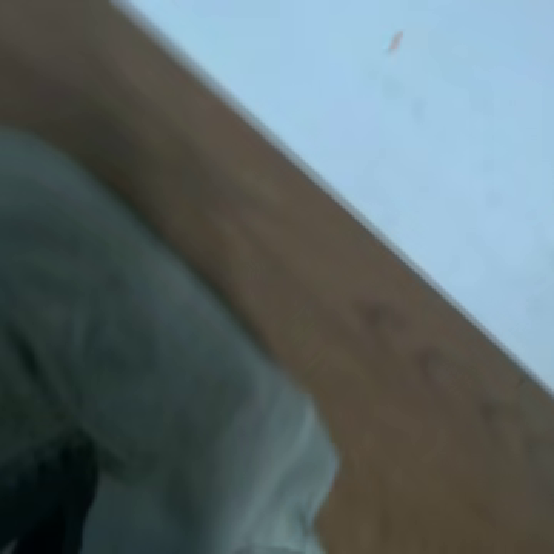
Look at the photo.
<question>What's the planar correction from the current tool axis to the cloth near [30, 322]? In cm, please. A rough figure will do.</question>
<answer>left 20; down 10</answer>
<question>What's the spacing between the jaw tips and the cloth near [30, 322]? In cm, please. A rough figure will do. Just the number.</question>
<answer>31</answer>
